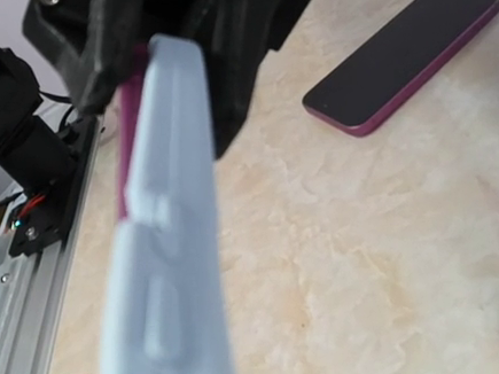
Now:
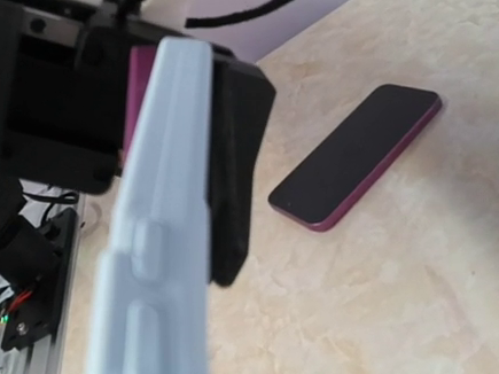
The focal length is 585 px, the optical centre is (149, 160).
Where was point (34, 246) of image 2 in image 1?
[50, 148]
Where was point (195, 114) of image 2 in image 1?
moved
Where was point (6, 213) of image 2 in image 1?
[21, 112]
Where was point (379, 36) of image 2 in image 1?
out of view
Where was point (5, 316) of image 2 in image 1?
[16, 221]
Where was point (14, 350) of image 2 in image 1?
[22, 256]
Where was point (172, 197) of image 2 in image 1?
moved
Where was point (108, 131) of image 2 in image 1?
out of view
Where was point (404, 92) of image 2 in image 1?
out of view
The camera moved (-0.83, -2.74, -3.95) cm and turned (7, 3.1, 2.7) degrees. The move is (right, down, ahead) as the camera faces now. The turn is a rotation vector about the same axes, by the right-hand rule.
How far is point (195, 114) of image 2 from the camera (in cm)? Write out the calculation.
In image 1: it moved, so can't triangulate
Depth by eye ≈ 9.7 cm
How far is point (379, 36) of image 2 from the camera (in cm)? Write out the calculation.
In image 1: out of view, so can't triangulate
Depth by eye ≈ 54.9 cm
